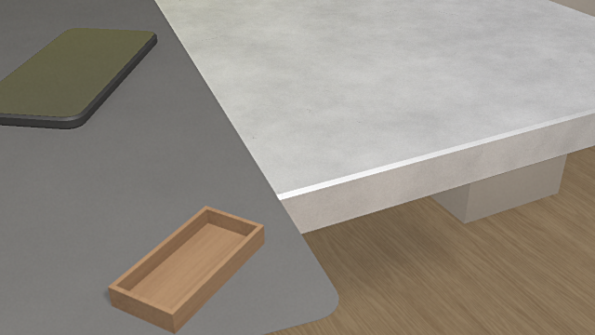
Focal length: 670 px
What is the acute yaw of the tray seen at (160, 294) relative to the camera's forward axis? 29°
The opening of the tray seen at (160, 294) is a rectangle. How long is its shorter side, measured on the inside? 1 inch
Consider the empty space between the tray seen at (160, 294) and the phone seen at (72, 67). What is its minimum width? 5 inches
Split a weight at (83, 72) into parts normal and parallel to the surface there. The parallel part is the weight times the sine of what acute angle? 0°
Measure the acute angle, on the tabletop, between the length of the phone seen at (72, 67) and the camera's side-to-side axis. 82°
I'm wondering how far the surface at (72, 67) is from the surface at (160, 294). 10 inches
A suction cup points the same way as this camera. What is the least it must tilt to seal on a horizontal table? 59°
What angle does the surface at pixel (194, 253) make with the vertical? 90°
